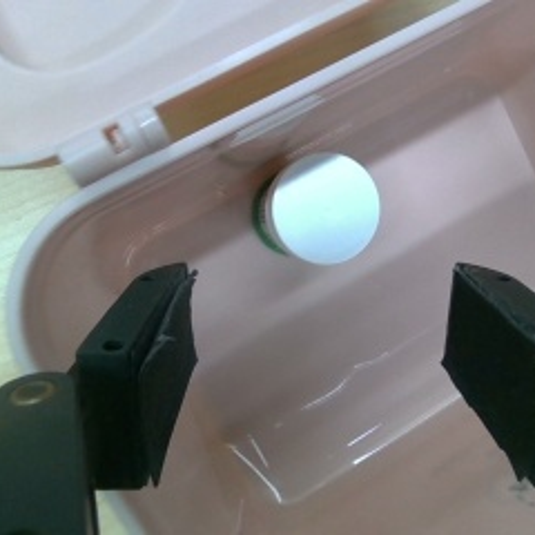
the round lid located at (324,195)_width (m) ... 0.040
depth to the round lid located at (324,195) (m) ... 0.170
